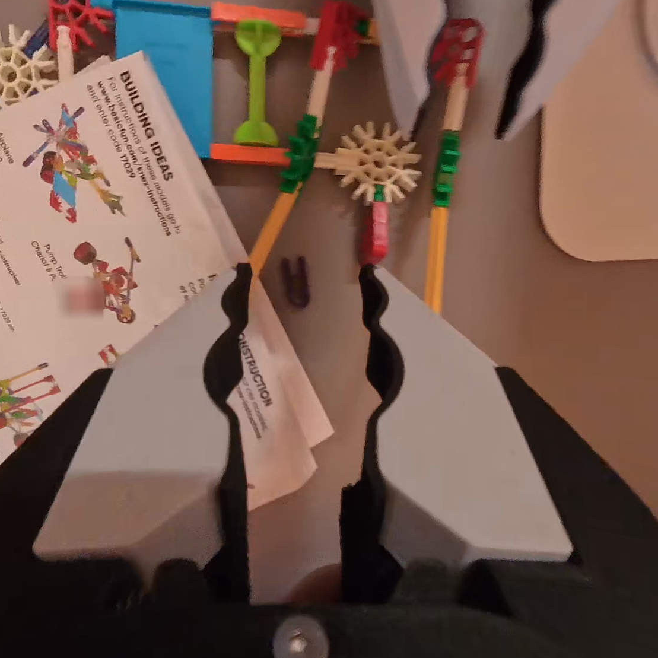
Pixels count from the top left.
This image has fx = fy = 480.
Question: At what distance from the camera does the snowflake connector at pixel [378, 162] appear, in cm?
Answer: 21.3 cm

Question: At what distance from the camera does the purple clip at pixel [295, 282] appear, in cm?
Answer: 22.2 cm

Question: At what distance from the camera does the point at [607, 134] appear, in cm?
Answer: 22.8 cm

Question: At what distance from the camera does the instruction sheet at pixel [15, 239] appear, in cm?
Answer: 17.7 cm

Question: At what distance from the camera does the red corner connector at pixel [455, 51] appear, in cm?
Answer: 18.9 cm

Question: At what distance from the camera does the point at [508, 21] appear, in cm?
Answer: 21.5 cm

